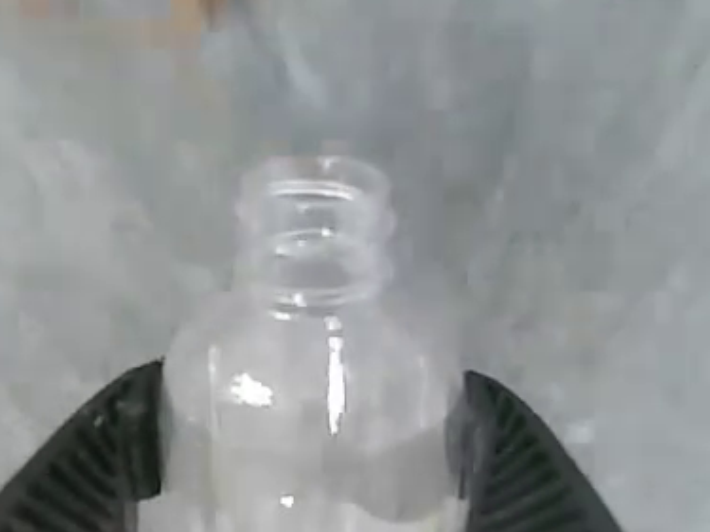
> The surface at 173,343 — depth? No need to be exact. Tell me briefly.
It's about 194 millimeters away.
> Is the surface at 101,455 more in the foreground than the surface at 250,154? Reply YES or NO.
YES
> What distance is the surface at 57,114 from the camera at? No need to be exact. Tell me briefly.
Roughly 182 millimeters.
> How far into the scene is the surface at 226,19, counting from the camera? No need to be exact. Tell me briefly.
186 millimeters.
